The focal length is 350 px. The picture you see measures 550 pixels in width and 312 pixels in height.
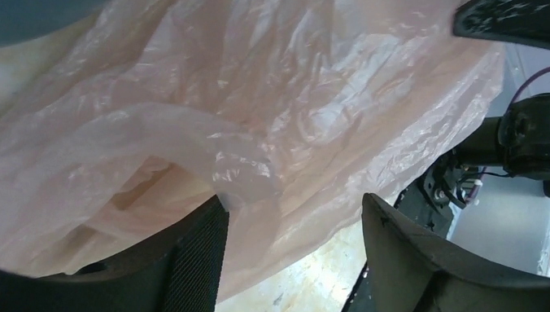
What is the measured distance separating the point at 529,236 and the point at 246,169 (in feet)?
2.519

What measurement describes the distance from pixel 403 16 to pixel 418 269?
0.123 meters

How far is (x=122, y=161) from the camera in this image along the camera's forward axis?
0.158 m

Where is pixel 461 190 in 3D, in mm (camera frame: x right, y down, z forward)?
(254, 46, 462)

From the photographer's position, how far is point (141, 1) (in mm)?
186

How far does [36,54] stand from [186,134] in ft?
0.345

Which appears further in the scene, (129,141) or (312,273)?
(312,273)

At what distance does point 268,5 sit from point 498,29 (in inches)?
4.19

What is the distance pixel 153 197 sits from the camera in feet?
0.637

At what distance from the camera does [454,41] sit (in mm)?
168

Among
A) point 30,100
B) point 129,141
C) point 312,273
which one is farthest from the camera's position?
point 312,273

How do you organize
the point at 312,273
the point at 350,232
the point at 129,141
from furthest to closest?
the point at 350,232 → the point at 312,273 → the point at 129,141

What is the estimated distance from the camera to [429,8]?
0.160 metres

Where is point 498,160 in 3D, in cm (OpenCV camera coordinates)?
(26.3, 0.6, 39.7)

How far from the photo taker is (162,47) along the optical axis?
0.592ft

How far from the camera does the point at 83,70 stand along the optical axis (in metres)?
0.184

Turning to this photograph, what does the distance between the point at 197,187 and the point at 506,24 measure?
0.553 ft

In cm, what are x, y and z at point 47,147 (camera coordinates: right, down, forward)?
(-9.8, -0.4, 15.7)

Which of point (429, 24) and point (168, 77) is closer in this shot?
point (429, 24)

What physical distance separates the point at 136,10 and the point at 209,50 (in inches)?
1.81

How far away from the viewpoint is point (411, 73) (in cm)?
16.3

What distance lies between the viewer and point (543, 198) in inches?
29.01
